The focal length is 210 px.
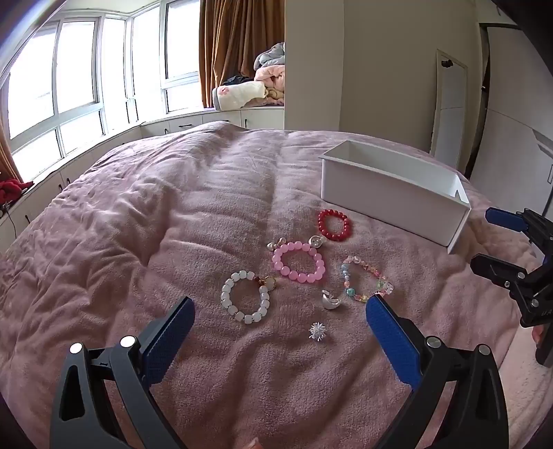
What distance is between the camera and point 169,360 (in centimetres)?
7.2

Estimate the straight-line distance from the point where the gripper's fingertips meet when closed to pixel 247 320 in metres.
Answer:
0.109

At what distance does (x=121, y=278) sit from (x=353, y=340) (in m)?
0.309

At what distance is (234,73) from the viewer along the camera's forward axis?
1632mm

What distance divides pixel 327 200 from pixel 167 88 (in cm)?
265.5

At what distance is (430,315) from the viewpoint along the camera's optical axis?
22.5cm

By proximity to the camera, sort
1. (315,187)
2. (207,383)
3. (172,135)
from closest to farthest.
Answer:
(207,383)
(315,187)
(172,135)

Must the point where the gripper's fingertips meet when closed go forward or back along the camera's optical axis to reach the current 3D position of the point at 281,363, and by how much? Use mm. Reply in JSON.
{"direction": "forward", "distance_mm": 56}

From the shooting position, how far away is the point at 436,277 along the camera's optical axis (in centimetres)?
26.2

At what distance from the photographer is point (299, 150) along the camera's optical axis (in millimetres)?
647

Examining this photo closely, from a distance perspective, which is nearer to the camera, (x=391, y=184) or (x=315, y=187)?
(x=391, y=184)

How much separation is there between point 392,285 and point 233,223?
0.255 meters

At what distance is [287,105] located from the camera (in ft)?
4.008

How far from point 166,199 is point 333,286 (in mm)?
342

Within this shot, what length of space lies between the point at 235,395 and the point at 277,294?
13.0 centimetres

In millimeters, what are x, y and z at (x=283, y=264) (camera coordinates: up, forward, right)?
(-35, 288, 7)

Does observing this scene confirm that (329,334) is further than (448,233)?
No

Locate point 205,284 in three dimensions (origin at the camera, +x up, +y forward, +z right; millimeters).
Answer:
(-56, 242, -89)

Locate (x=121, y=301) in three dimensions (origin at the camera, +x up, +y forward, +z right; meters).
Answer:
(-0.082, 0.213, -0.205)

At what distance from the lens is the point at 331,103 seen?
1180 millimetres

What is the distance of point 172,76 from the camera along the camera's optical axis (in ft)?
5.652

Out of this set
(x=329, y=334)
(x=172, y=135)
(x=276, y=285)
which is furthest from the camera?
(x=172, y=135)

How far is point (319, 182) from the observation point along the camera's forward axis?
48.1 cm

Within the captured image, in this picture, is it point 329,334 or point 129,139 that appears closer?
point 329,334

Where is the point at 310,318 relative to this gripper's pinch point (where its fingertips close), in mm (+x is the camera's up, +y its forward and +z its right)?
(-58, 100, 36)

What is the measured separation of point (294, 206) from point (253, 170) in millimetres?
167

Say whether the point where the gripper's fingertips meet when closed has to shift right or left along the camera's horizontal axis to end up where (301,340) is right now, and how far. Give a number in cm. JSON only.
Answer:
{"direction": "right", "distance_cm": 2.5}
